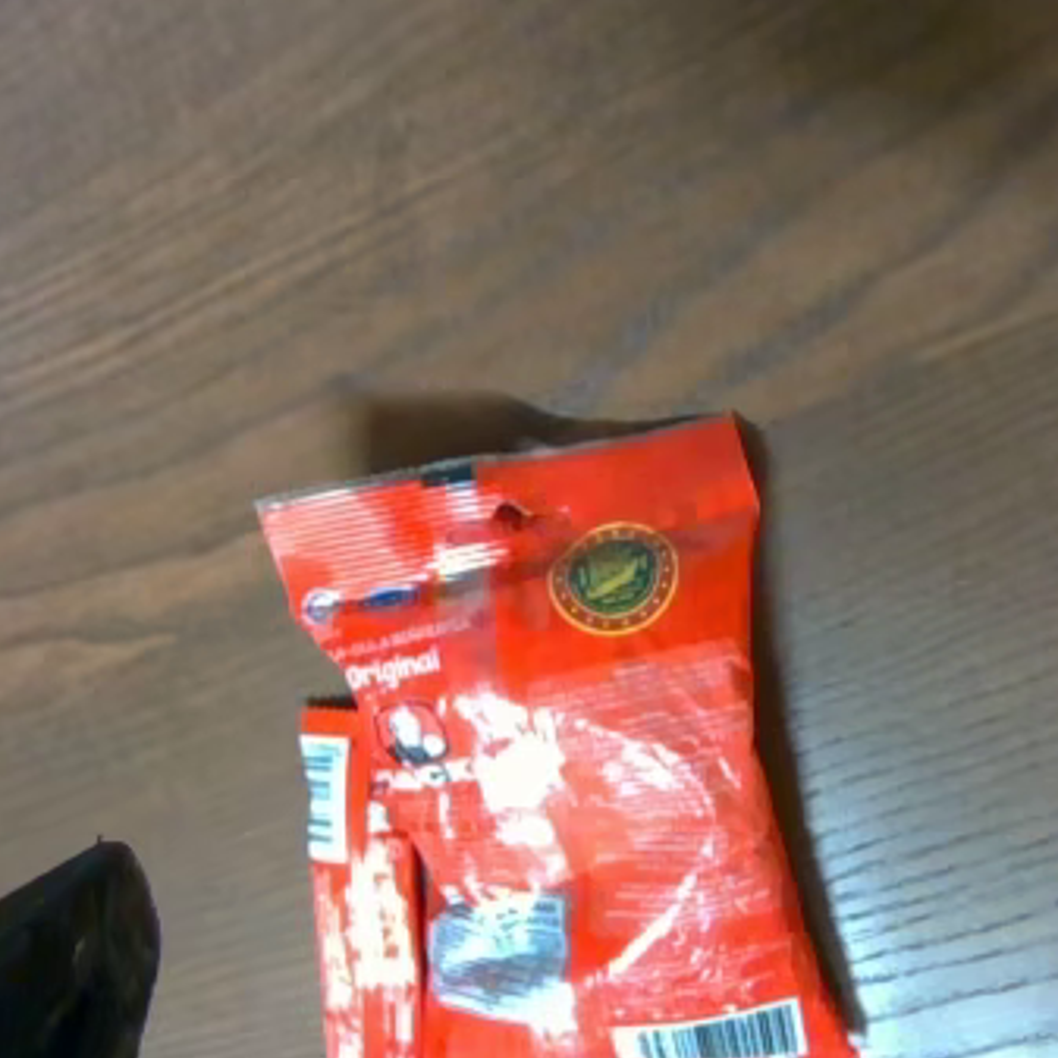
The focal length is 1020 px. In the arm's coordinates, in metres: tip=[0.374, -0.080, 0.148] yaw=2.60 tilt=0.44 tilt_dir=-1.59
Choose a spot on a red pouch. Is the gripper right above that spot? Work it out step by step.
Red pouch: pixel (365, 858)
Going straight down, the gripper lands at: (788, 652)
Offset right in the image ~ -0.110 m
Offset up in the image ~ -0.060 m
Image right, in the arm's axes = (cos(yaw), sin(yaw)) = (cos(2.60), sin(2.60)) = (-0.857, 0.516)
Image up, in the arm's axes = (-sin(yaw), cos(yaw)) = (-0.516, -0.857)
Move = offset right * image right + offset up * image up = -0.110 * (-0.857, 0.516) + (-0.060) * (-0.516, -0.857) = (0.125, -0.005) m
Goal = tip + move = (0.374, -0.080) + (0.125, -0.005) = (0.499, -0.085) m
Distance to move = sqrt(0.125**2 + (-0.005)**2) = 0.125 m
Lined up (within 0.02 m)? 0.125 >= 0.02, so no
